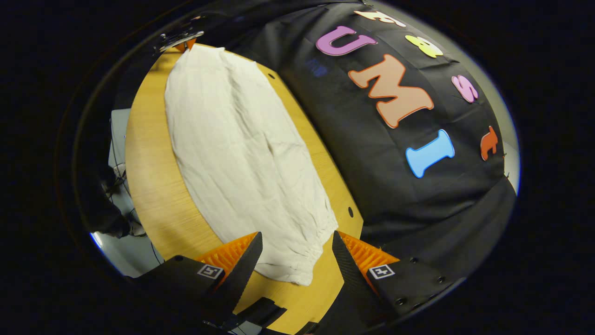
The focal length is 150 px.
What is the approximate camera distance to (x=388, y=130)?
566 millimetres

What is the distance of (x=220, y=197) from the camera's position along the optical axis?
0.19 metres

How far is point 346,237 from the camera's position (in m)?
0.13

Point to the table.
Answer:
[148, 176]

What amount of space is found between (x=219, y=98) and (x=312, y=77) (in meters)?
0.60

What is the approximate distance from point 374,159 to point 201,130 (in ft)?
2.24

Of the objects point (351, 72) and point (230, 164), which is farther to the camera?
point (351, 72)

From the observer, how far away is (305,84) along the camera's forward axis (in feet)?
2.24

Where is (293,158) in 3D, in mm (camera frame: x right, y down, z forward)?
(-13, -39, 399)

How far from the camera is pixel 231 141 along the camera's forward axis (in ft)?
0.81

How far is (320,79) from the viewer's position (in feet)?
2.07

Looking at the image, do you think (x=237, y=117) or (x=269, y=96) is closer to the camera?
(x=237, y=117)

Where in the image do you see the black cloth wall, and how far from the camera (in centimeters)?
[395, 186], 62.3 centimeters

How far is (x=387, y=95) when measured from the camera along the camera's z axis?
505 millimetres

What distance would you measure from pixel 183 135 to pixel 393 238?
43.93 inches

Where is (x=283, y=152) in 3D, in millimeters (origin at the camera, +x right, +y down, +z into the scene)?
(-37, -52, 368)

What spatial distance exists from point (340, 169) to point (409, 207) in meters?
0.47

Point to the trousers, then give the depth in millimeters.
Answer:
[242, 149], 263 millimeters

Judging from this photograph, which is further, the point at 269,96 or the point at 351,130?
the point at 351,130

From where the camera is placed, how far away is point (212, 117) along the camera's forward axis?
0.23 m
